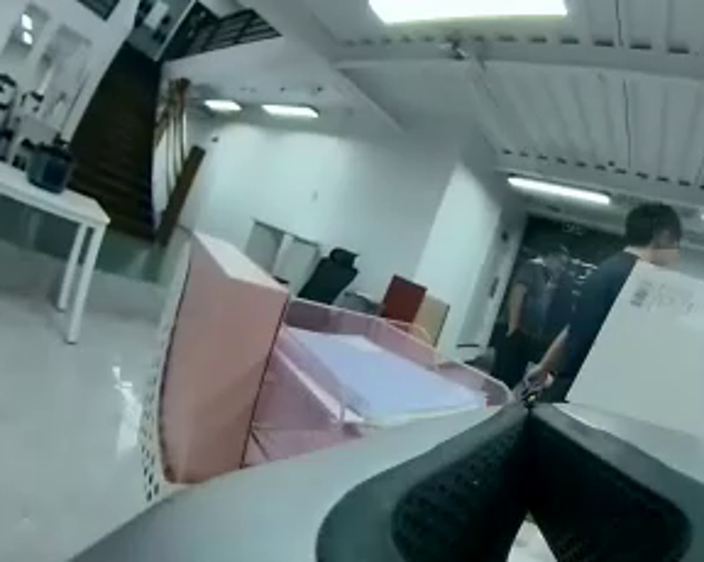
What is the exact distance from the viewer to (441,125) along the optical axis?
12.599ft

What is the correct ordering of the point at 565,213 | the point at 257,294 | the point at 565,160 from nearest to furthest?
the point at 257,294 → the point at 565,160 → the point at 565,213

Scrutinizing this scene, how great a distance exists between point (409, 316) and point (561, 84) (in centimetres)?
251.0

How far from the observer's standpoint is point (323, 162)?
15.793ft

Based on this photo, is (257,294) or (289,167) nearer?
(257,294)

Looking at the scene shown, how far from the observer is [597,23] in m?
1.510

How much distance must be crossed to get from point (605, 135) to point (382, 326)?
3.219m

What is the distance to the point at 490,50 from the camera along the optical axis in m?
2.197

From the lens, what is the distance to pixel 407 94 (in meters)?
3.704

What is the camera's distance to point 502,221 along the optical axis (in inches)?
183.23

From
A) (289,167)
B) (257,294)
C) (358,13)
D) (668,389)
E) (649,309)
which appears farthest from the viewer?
(289,167)

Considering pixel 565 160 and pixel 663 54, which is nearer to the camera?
pixel 663 54

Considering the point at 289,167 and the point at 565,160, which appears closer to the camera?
the point at 565,160

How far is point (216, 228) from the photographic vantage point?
587.6cm

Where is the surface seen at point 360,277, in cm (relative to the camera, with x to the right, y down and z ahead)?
(8.6, -3.7, 410.9)

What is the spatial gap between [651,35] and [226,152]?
6151 millimetres

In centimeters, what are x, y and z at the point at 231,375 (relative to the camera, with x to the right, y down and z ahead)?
(-11.5, 8.7, 37.5)

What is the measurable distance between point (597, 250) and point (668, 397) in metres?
4.651

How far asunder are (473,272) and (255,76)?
13.043 ft

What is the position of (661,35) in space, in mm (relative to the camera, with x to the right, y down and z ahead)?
(1617, -1423, 1284)

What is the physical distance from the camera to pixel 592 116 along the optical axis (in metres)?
2.431

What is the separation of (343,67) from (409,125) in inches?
44.18

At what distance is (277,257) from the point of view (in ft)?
15.357
